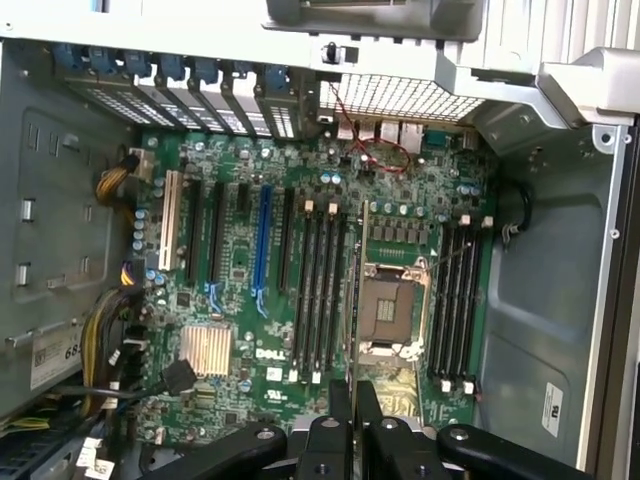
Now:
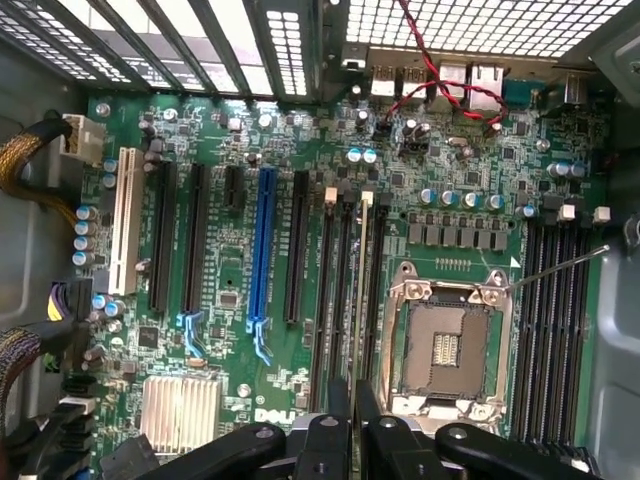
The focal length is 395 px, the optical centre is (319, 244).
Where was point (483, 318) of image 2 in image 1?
[411, 289]
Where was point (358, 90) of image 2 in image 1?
[329, 134]
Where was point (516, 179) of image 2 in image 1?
[436, 196]
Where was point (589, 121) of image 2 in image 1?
[486, 157]
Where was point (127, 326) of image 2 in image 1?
[168, 292]
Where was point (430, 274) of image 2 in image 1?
[376, 259]
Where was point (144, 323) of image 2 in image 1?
[180, 290]
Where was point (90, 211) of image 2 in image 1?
[144, 213]
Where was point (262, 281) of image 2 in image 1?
[262, 262]
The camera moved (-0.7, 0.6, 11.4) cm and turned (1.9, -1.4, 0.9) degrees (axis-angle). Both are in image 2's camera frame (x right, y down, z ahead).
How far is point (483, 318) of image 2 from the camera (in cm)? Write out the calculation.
In image 1: (411, 289)
Lens distortion: small
With the camera's turn undone = (411, 289) rotated by (-1.9, 1.4, -0.9) degrees = (422, 301)
Shift in x = 422 - 483 = -61 px
Pixels from centre = 422 - 319 = 103 px
Depth = (focal length * move right - pixels from centre * move ahead) / shift = (395 * (-0.7) - 103 * 11.4) / (-61) = (-276.5 - 1174.2) / (-61) = -1450.7 / (-61) = 23.8 cm
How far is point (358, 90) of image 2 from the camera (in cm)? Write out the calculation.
In image 1: (329, 134)
Lens distortion: small
With the camera's turn undone = (329, 134) rotated by (-1.9, 1.4, -0.9) degrees = (337, 148)
Shift in y = 148 - 90 = 58 px
Pixels from centre = 148 - 244 = -96 px
Depth = (focal length * move down - pixels from centre * move ahead) / shift = (395 * 0.6 - (-96) * 11.4) / 58 = (237 - (-1094.4)) / 58 = 1331.4 / 58 = 23.0 cm
